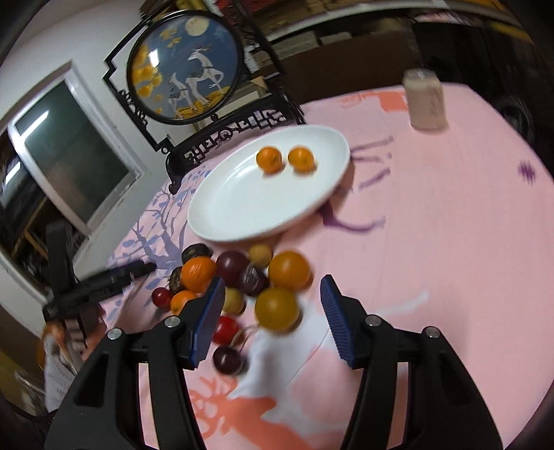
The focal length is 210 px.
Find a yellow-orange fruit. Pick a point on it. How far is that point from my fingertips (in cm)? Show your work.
Where the fingertips would meet: pixel (276, 284), depth: about 12.9 cm
Yellow-orange fruit: pixel (277, 309), depth: about 15.2 cm
Forward = object depth - fingertip depth = 15.2 - 12.9 = 2.3 cm
Right of the fingertips: about 0.1 cm
Down from the fingertips: about 2.7 cm
Total distance = sqrt(forward^2 + right^2 + down^2) = sqrt(2.3^2 + 0.1^2 + 2.7^2) = 3.5 cm
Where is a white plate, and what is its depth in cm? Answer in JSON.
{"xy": [249, 204], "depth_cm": 30.4}
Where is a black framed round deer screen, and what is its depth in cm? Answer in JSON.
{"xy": [183, 70], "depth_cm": 36.6}
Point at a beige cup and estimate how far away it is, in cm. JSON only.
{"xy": [423, 100], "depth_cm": 20.8}
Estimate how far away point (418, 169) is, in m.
0.205
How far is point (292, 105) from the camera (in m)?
0.409
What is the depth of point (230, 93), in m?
0.422
